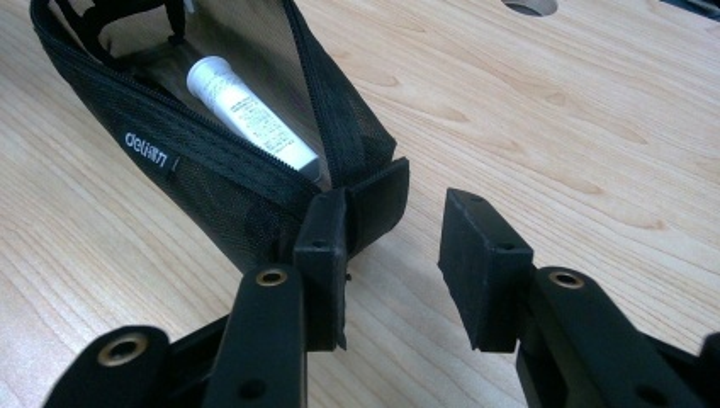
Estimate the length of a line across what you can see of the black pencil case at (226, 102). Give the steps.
Actual size ≈ 6.6 cm
Opposite edges: (143, 170), (310, 35)
Size in the image = sqrt((310 - 143)^2 + (170 - 35)^2) = 215 px
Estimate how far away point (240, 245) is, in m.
0.107
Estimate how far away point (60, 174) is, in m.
0.182
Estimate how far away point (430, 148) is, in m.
0.210
